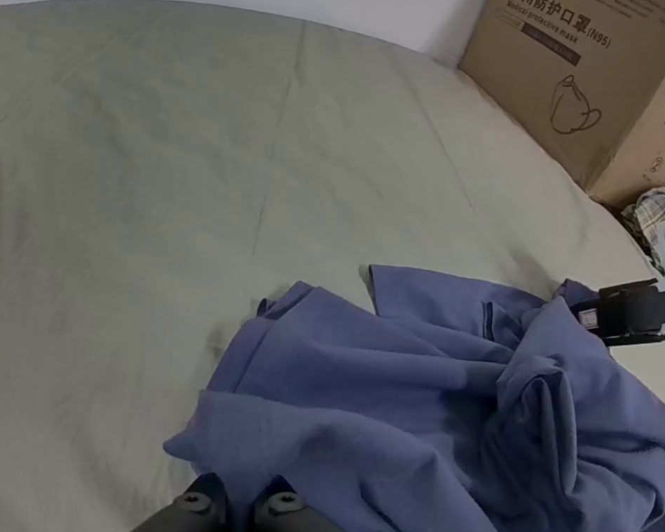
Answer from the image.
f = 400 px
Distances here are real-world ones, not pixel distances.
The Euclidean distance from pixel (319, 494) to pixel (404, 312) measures 0.15 m.
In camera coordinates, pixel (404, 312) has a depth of 0.28 m.
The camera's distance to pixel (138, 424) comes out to 0.17 m.
